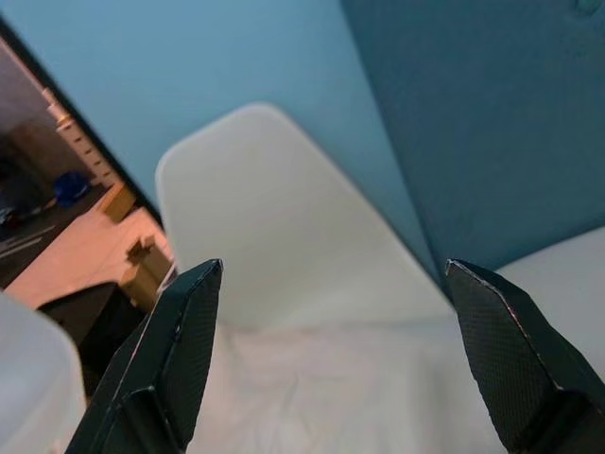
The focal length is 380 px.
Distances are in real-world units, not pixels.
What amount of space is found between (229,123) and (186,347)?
0.520 metres

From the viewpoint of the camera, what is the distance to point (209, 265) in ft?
0.348

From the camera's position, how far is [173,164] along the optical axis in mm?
580

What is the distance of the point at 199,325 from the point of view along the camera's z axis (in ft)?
0.286

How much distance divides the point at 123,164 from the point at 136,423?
0.645 m

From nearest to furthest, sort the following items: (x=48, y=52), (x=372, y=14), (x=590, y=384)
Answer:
1. (x=590, y=384)
2. (x=372, y=14)
3. (x=48, y=52)

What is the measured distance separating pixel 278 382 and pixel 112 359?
46.1 centimetres

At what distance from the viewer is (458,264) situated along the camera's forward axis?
10.9cm

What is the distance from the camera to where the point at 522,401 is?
7.5 cm

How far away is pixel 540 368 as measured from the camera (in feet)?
0.228

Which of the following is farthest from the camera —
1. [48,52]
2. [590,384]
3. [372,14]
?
[48,52]

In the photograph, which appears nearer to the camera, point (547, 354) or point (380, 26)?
point (547, 354)

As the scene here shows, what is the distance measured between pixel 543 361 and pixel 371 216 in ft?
1.660

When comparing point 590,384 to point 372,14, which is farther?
point 372,14

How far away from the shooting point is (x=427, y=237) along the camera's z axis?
53.0 centimetres

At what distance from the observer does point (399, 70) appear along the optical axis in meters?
0.430

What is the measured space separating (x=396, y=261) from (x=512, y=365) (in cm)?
49.8

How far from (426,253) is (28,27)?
0.653 metres

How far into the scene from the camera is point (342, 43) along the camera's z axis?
501 mm

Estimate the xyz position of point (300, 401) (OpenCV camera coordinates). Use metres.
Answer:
(-0.004, 0.215, 0.457)

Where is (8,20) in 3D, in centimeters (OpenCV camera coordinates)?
(-41.3, -28.2, 53.6)

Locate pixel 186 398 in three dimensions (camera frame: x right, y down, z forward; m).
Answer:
(-0.024, 0.036, 0.078)

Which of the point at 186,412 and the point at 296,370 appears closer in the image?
the point at 186,412
